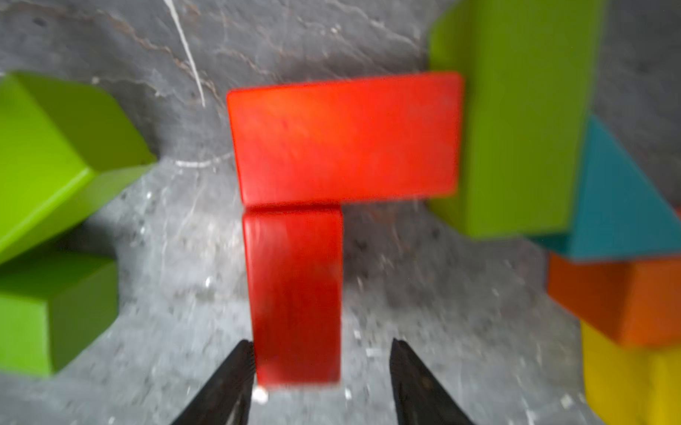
Query: Depth estimate for the surface at (249, 200), please.
Result: 6.7 cm
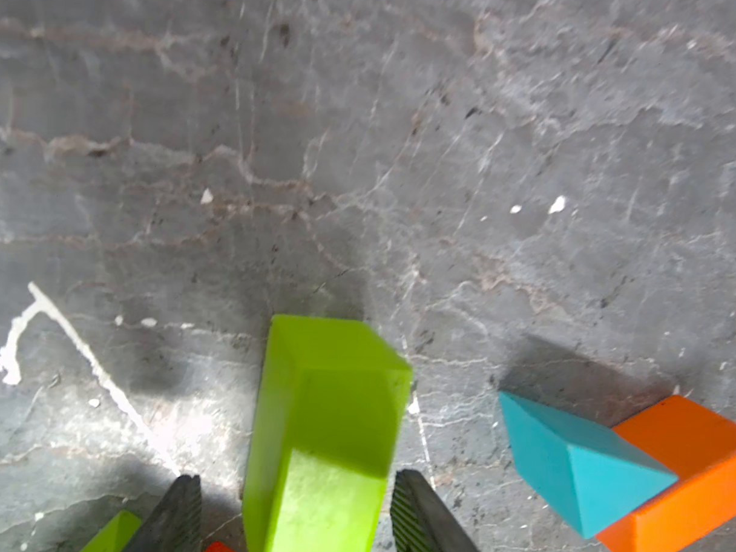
Query: Depth estimate for the surface at (491, 285), please.
Result: 14.1 cm
